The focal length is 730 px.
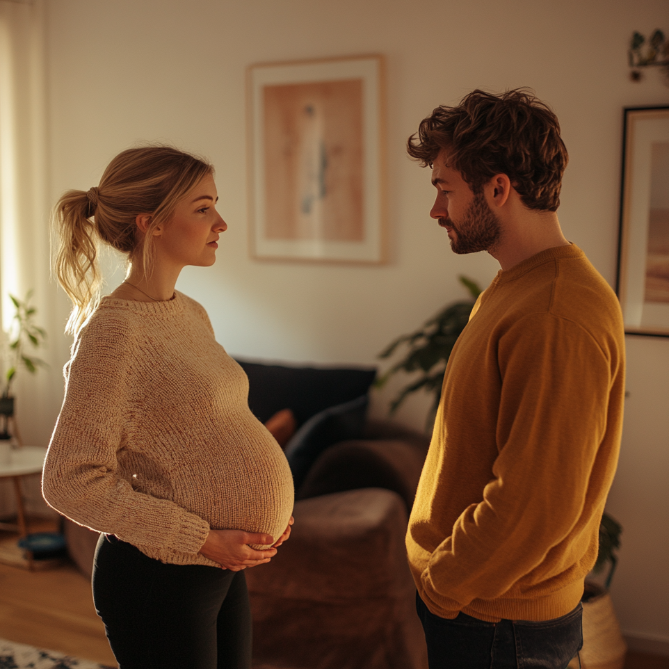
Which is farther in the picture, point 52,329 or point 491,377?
point 52,329

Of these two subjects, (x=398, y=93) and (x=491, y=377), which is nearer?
(x=491, y=377)

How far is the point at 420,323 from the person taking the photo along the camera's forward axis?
317 centimetres

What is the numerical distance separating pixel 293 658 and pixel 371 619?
33cm

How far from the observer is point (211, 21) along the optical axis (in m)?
3.42

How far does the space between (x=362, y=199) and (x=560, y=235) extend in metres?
2.09

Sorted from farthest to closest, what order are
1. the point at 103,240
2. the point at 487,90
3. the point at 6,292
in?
the point at 6,292
the point at 487,90
the point at 103,240

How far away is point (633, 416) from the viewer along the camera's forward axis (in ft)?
8.91

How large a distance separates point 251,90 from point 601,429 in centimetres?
277

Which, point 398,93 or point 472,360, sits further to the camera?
point 398,93

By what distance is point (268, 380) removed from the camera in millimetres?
3205

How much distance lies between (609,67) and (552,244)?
6.13 ft

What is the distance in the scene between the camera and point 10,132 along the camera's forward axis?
3.79 meters

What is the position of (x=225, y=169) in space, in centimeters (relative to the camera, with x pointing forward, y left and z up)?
(348, 52, 79)

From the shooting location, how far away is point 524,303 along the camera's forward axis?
1.04 m

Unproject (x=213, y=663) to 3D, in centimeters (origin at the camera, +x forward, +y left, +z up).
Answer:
(135, 22, -60)

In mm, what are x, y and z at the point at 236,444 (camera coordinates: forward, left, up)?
(1349, 182, -202)

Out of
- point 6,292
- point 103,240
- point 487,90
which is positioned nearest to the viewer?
point 103,240

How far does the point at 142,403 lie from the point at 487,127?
735 mm

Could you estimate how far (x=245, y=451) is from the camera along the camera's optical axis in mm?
1358

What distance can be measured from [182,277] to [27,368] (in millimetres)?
908

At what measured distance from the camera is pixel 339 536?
237 cm

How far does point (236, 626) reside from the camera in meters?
1.42
